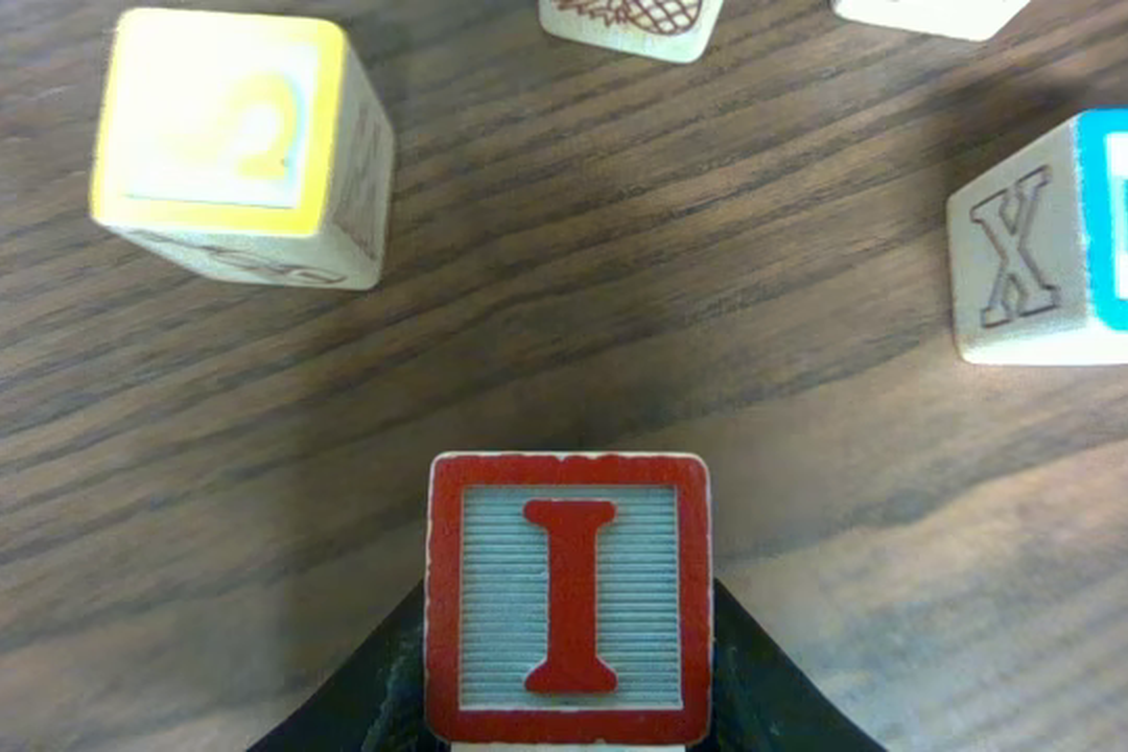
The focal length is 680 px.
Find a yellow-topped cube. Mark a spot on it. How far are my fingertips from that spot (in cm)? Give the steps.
Where the fingertips would meet: pixel (549, 616), depth ~ 9.5 cm
Yellow-topped cube: pixel (243, 174), depth ~ 8.4 cm
Ahead = object depth - fingertip depth = 8.4 - 9.5 = -1.1 cm
Right of the fingertips ~ -3.8 cm
Down from the fingertips ~ -5.9 cm
Distance = sqrt(ahead**2 + right**2 + down**2) = sqrt((-1.1)**2 + (-3.8)**2 + (-5.9)**2) = 7.1 cm
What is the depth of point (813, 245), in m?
0.115
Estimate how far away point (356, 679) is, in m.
0.066
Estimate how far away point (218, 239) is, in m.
0.090
